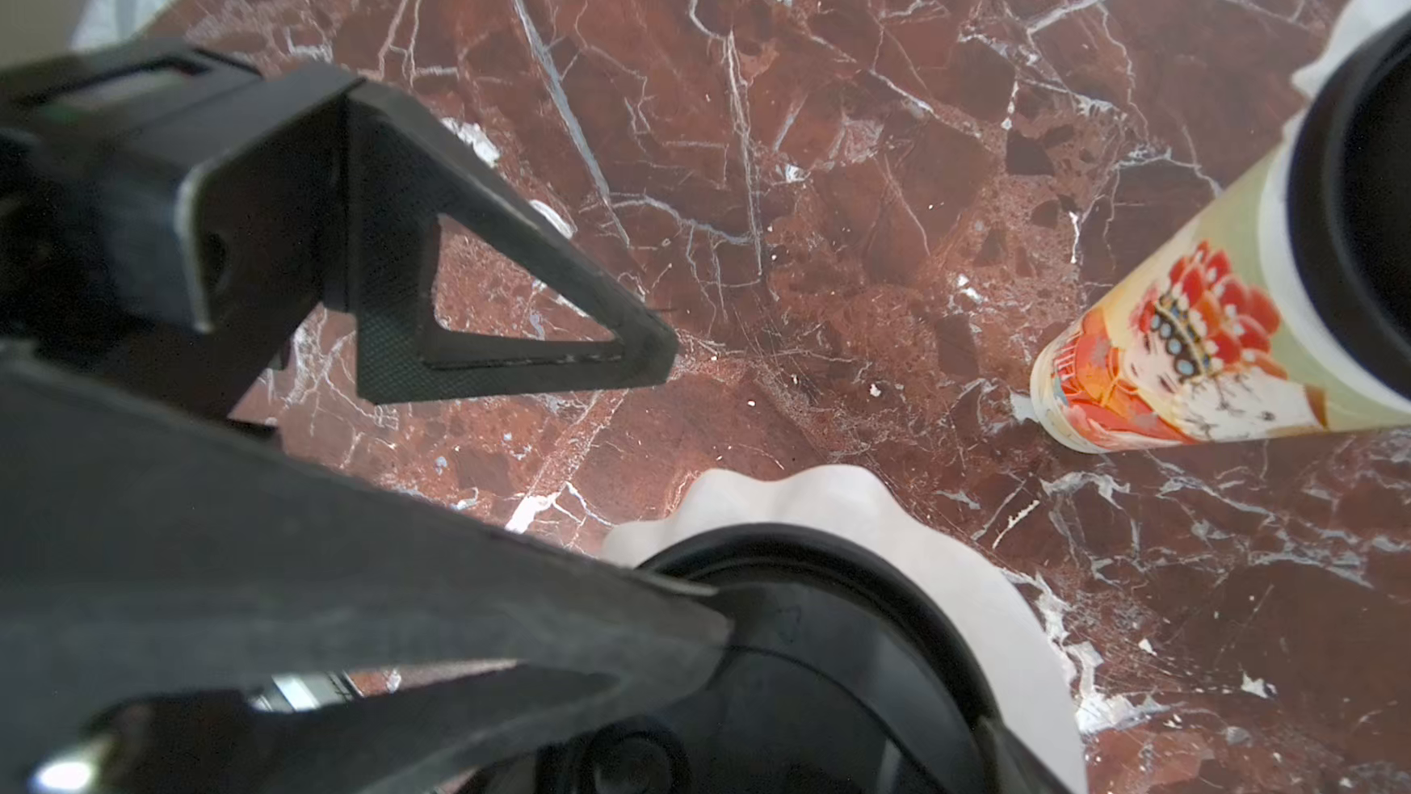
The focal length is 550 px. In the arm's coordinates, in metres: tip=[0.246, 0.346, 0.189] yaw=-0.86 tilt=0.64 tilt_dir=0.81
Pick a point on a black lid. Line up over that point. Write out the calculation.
Black lid: at (798, 745)
Spot straight below the gripper: (760, 746)
Offset right in the picture ~ 0.007 m
Offset up in the picture ~ 0.003 m
Picture right, in the arm's axes = (cos(yaw), sin(yaw)) = (cos(-0.86), sin(-0.86)) = (0.652, -0.758)
Picture up, in the arm's axes = (-sin(yaw), cos(yaw)) = (0.758, 0.652)
Move = offset right * picture right + offset up * picture up = 0.007 * (0.652, -0.758) + 0.003 * (0.758, 0.652) = (0.007, -0.003) m
New position = tip + move = (0.246, 0.346) + (0.007, -0.003) = (0.253, 0.343) m
Length of the move = sqrt(0.007**2 + (-0.003)**2) = 0.008 m
Lined up already (within 0.02 m)? 0.008 < 0.02, so yes
